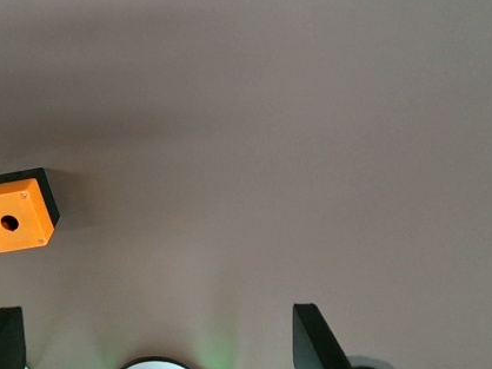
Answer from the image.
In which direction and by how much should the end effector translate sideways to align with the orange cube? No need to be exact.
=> 19 centimetres left
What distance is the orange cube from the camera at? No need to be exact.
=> 53 centimetres
